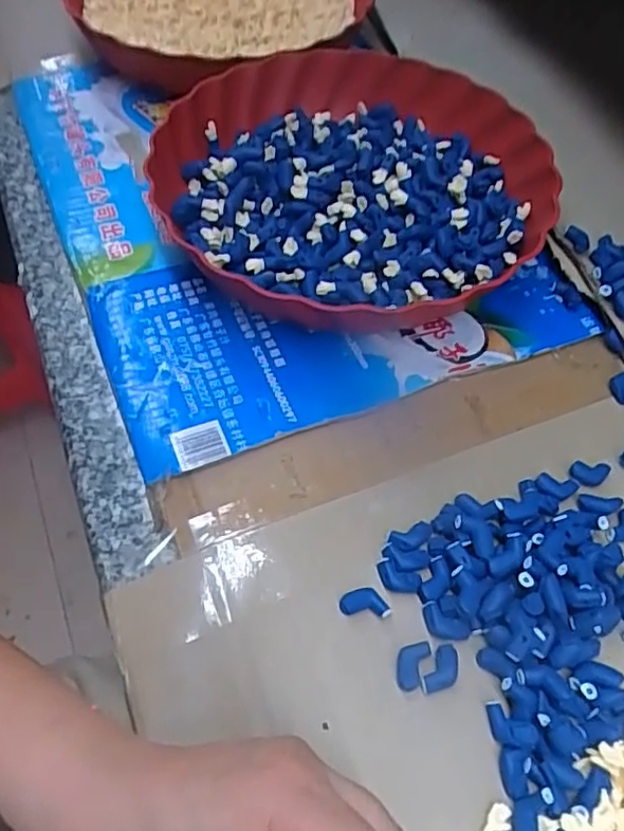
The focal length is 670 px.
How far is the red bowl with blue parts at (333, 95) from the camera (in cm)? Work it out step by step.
Endpoints: (150, 189), (562, 189)
True size ≈ 26.8 cm
Size in the image = 562 - 150 = 412 px
Distance = focal length × true size / size in the image = 670 × 26.8 / 412 = 43.6 cm
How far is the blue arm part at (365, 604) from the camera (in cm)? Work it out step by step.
Endpoints: (338, 604), (390, 608)
True size ≈ 2.3 cm
Size in the image = √((390 - 338)² + (608 - 604)²) = 52 px
Distance = focal length × true size / size in the image = 670 × 2.3 / 52 = 29.6 cm
